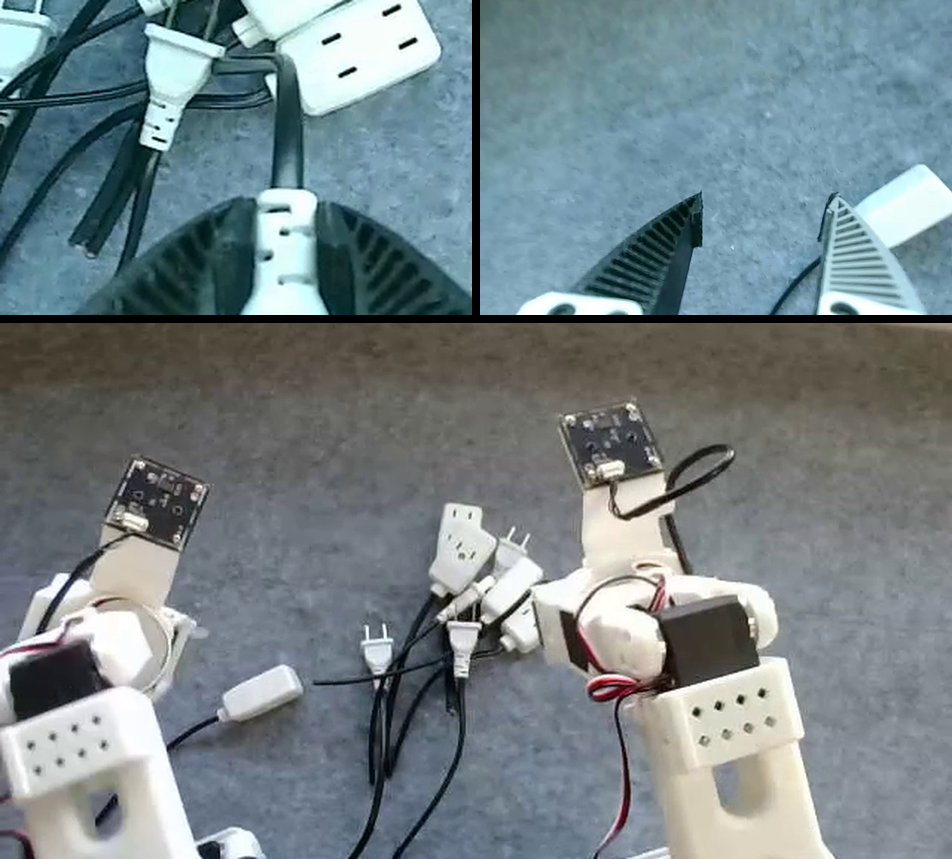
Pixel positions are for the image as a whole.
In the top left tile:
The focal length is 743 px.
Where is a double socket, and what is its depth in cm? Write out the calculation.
Location: (365, 43)
Opposite edges: (339, 7), (378, 90)
Apparent span = √((378 - 339)² + (90 - 7)²) = 92 px
Physical span ≈ 3.0 cm
Depth = focal length · physical span / apparent span = 743 · 3.0 / 92 = 24.2 cm
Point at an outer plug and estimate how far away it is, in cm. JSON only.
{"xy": [12, 28], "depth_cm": 23.6}
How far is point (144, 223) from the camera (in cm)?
24.0
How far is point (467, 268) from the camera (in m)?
0.254
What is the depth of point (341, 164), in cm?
25.7
